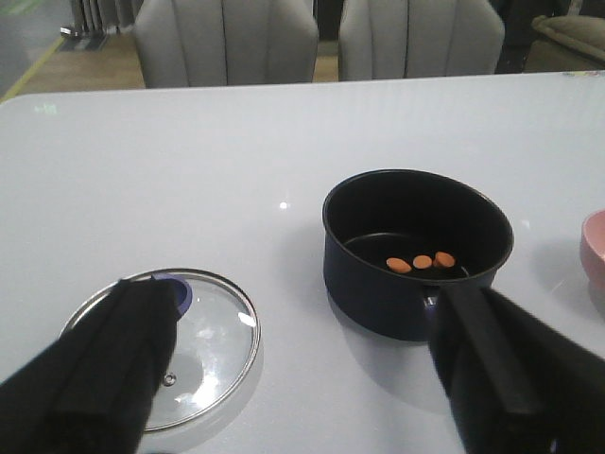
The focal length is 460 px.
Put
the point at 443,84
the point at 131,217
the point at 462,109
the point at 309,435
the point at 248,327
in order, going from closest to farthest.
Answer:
the point at 309,435
the point at 248,327
the point at 131,217
the point at 462,109
the point at 443,84

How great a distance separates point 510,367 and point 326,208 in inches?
14.08

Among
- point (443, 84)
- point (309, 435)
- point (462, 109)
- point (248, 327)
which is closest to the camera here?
point (309, 435)

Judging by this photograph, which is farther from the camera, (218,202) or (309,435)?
(218,202)

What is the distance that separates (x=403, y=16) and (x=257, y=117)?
0.709 m

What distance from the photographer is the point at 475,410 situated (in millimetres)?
83

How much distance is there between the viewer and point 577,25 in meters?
1.501

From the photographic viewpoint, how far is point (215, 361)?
15.66 inches

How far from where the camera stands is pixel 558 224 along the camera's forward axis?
1.814ft

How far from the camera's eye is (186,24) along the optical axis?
1189mm

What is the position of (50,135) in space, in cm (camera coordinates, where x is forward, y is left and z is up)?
(71.3, 38.6, 10.7)

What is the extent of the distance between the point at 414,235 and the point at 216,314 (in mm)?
237

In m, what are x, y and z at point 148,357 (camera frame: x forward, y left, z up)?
(0.088, 0.029, -0.029)

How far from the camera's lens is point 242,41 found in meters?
1.247

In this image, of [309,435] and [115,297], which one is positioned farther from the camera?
[309,435]

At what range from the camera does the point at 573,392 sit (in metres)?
0.070

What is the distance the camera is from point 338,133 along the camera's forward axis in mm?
744

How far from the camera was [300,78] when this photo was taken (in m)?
1.241

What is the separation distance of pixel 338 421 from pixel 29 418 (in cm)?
32.9

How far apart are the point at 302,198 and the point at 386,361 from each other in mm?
251

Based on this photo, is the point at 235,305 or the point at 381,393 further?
the point at 235,305

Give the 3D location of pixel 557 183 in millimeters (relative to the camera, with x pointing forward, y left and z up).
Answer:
(634, -344, 30)

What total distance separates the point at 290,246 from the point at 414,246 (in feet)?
0.456
